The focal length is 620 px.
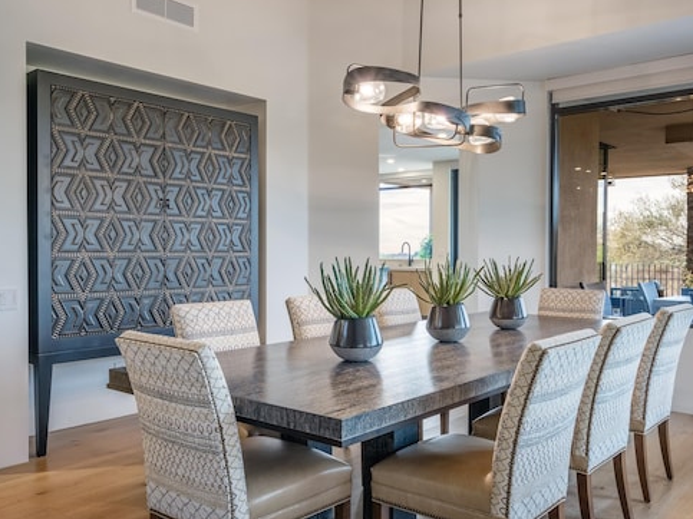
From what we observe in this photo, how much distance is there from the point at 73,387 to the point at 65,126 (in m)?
1.80

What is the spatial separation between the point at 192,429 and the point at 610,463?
8.98 ft

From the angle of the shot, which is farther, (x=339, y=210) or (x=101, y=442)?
(x=339, y=210)

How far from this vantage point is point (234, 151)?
4.70 metres

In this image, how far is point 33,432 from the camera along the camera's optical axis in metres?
4.16

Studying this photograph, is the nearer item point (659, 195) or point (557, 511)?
point (557, 511)

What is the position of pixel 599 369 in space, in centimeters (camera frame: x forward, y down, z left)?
(241, 43, -100)

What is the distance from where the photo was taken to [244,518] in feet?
6.16

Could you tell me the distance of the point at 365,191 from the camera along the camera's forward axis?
566 centimetres

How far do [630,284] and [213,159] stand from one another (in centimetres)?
365

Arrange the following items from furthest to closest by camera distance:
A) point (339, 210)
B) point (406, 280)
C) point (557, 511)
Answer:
point (406, 280), point (339, 210), point (557, 511)

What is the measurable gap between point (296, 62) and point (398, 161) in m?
4.61

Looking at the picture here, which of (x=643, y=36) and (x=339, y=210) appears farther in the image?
(x=339, y=210)

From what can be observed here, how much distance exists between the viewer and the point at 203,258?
14.9 feet

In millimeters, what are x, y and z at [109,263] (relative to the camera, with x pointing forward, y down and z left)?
(3973, 22, 1487)

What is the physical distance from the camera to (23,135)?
145 inches

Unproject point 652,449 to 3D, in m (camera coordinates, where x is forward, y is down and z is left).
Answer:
(3.87, 1.21, -1.94)

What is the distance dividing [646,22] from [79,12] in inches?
145

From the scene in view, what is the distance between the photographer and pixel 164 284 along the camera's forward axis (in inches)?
169

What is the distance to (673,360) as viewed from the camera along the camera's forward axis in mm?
3192

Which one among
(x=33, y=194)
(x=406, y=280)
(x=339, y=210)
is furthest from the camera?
(x=406, y=280)

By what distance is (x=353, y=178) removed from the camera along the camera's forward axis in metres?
5.60

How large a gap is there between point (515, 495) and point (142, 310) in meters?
2.94
